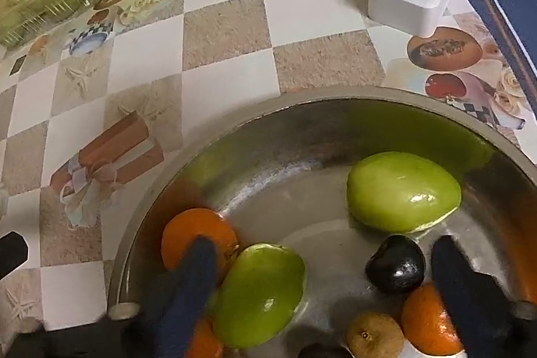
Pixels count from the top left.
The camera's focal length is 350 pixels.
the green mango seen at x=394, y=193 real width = 1.4 inches
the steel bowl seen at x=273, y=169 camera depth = 7.4 inches
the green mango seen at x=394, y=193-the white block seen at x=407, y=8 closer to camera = the green mango
